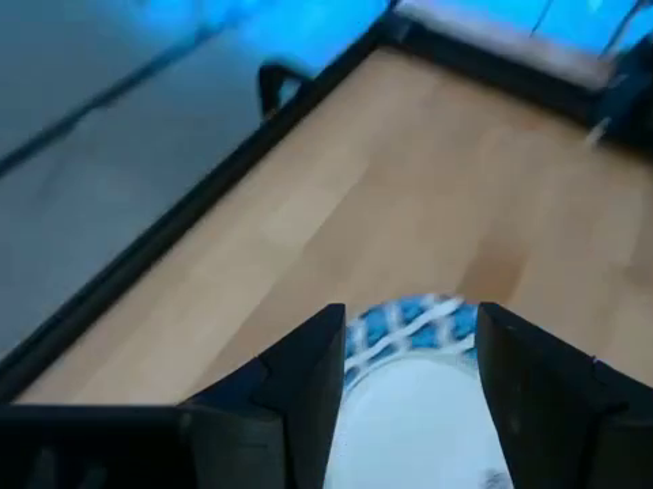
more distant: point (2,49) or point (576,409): point (2,49)
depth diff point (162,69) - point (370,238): 1.69 meters
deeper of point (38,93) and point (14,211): point (38,93)
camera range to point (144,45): 2.24 meters
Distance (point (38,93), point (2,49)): 0.41 meters
